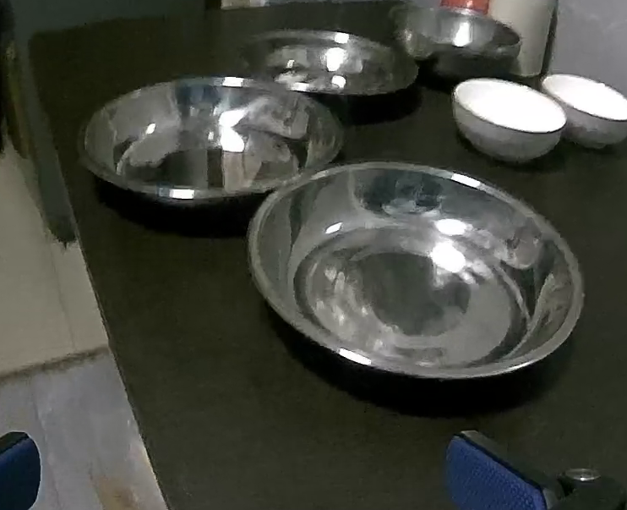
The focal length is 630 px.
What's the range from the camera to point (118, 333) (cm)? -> Approximately 28.4 centimeters.
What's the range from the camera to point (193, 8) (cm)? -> Approximately 127.1 centimeters.
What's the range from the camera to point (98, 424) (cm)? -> Approximately 109.7 centimeters.
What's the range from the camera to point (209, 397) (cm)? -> Approximately 26.0 centimeters.
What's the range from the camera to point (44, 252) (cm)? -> Approximately 146.8 centimeters.
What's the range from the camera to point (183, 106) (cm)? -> Approximately 42.1 centimeters.
